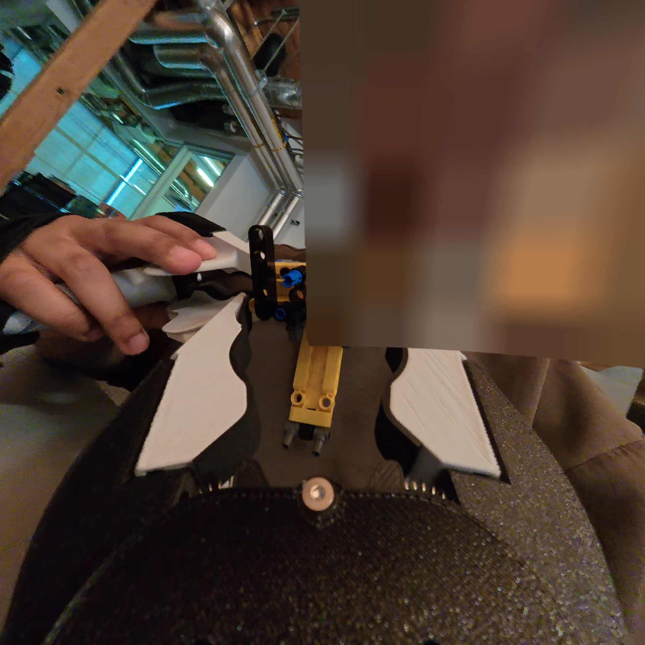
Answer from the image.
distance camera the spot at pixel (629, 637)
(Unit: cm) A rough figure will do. 14 cm.
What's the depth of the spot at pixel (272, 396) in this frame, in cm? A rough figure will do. 24 cm.
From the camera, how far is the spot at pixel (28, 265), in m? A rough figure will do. 0.14 m.
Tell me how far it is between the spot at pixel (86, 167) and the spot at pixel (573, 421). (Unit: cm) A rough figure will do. 673 cm.
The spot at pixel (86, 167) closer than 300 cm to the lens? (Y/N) N.
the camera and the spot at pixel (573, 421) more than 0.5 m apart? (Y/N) N.
